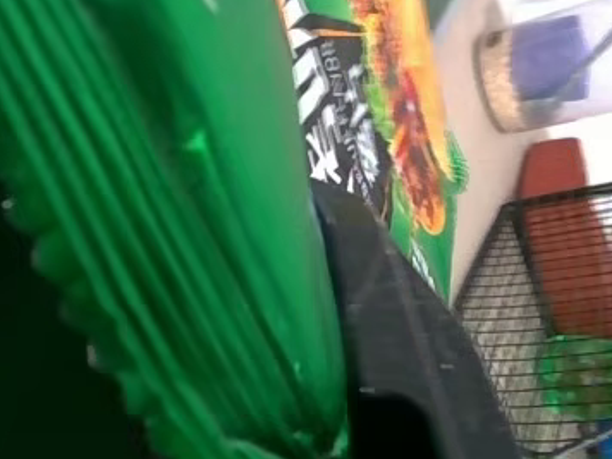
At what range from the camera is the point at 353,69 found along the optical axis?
134 mm

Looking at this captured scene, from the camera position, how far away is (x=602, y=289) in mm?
552

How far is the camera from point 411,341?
0.226ft

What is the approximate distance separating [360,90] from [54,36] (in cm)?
8.7

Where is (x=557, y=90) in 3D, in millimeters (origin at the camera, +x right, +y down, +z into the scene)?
(206, -116, 570)

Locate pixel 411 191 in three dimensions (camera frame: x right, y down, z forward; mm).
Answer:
(23, -9, 155)

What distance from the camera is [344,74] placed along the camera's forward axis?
5.04 inches

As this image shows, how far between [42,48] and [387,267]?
0.140 ft

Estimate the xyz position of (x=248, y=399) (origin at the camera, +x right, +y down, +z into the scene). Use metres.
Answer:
(-0.005, 0.015, 0.060)

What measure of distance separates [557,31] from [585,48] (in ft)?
0.085

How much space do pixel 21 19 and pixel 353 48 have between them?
0.091 m

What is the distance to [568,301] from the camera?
1.851 feet

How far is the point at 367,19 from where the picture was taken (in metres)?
0.148

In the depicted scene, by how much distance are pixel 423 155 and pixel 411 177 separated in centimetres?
1.6

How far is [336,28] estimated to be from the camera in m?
0.129

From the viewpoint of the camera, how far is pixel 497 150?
57.6 centimetres

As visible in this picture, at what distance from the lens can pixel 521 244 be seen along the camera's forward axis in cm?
56.7
